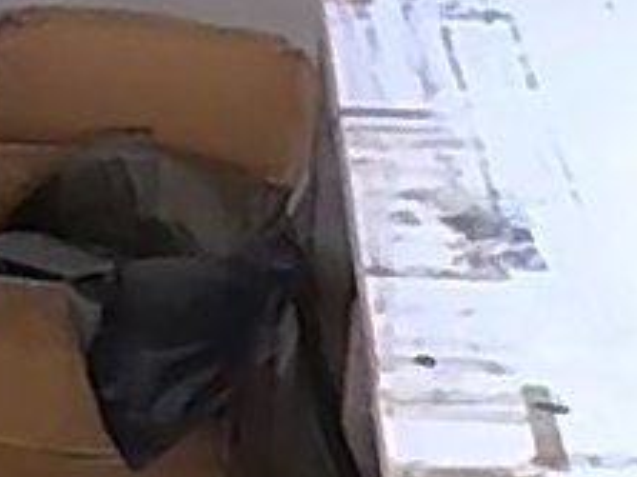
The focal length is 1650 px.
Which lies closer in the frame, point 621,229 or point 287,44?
point 621,229

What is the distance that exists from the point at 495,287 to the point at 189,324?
1.364 ft

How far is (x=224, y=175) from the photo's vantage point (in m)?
1.77

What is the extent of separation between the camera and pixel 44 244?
174.4 centimetres

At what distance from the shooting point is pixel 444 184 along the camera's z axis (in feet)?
3.43

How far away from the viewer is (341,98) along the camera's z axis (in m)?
1.13

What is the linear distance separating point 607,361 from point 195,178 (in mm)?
886

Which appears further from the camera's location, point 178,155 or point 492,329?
point 178,155

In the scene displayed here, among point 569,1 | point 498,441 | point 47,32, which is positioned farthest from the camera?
point 47,32

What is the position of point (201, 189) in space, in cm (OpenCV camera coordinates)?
(-12.4, -5.1, 174.1)

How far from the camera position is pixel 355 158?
3.495 ft

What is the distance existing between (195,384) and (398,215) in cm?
35.6

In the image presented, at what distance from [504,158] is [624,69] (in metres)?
0.16

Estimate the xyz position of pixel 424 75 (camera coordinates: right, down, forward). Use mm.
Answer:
(73, -113, 1153)

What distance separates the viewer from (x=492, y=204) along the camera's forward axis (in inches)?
40.90

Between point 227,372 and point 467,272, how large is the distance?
1.269 ft

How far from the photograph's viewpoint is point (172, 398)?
1.32 m

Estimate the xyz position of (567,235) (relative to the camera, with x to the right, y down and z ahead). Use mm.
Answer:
(152, -2, 1016)

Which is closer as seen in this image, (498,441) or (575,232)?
(498,441)

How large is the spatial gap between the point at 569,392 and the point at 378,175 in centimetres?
22.8

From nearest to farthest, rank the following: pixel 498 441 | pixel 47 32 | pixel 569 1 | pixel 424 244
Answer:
pixel 498 441 → pixel 424 244 → pixel 569 1 → pixel 47 32

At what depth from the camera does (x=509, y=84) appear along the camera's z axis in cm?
115.2

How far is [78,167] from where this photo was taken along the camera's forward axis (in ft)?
5.83
